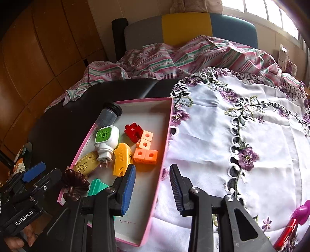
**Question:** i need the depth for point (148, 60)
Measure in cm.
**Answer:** 58.7 cm

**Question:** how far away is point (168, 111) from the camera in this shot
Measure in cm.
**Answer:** 28.5 cm

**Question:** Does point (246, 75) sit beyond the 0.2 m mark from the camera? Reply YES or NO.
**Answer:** YES

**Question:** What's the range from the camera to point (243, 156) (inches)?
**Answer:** 7.2 in

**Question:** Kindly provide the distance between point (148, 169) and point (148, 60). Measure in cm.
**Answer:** 62.2 cm

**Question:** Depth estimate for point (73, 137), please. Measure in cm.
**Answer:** 32.9 cm

